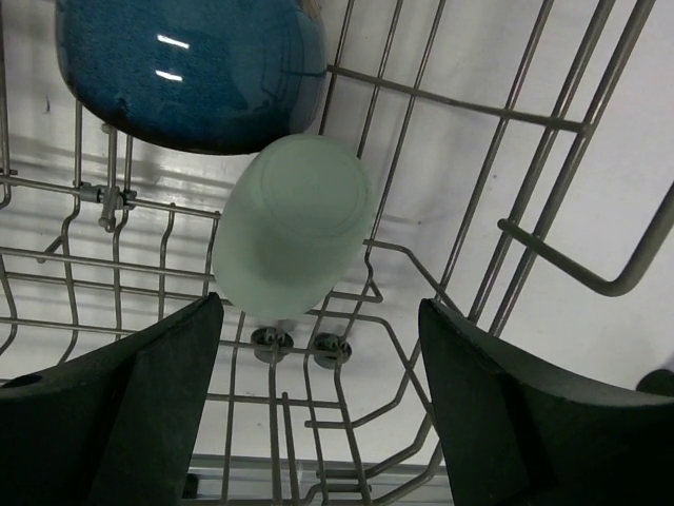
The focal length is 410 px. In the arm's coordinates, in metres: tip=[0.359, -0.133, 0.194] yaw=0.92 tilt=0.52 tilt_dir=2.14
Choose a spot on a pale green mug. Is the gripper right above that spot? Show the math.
Pale green mug: pixel (293, 227)
Where the gripper would land: (308, 269)
Gap right in the image ≈ -0.006 m
Gap up in the image ≈ 0.022 m
Image right, in the arm's axes = (cos(yaw), sin(yaw)) = (cos(0.92), sin(0.92)) = (0.606, 0.796)
Image up, in the arm's axes = (-sin(yaw), cos(yaw)) = (-0.796, 0.606)
Move = gap right × image right + gap up × image up = -0.006 × (0.606, 0.796) + 0.022 × (-0.796, 0.606) = (-0.021, 0.009) m
New position = tip + move = (0.359, -0.133) + (-0.021, 0.009) = (0.338, -0.124) m
Length of the move = √((-0.021)² + 0.009²) = 0.023 m
Lined up (within 0.02 m)? 0.023 ≥ 0.02, so no
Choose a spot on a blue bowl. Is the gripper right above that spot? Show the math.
Blue bowl: pixel (204, 76)
Where the gripper would land: (308, 269)
Gap right in the image ≈ -0.036 m
Gap up in the image ≈ 0.077 m
Image right, in the arm's axes = (cos(yaw), sin(yaw)) = (cos(0.92), sin(0.92)) = (0.606, 0.796)
Image up, in the arm's axes = (-sin(yaw), cos(yaw)) = (-0.796, 0.606)
Move = gap right × image right + gap up × image up = -0.036 × (0.606, 0.796) + 0.077 × (-0.796, 0.606) = (-0.083, 0.018) m
New position = tip + move = (0.359, -0.133) + (-0.083, 0.018) = (0.276, -0.115) m
Length of the move = √((-0.083)² + 0.018²) = 0.085 m
Lined up (within 0.02 m)? 0.085 ≥ 0.02, so no
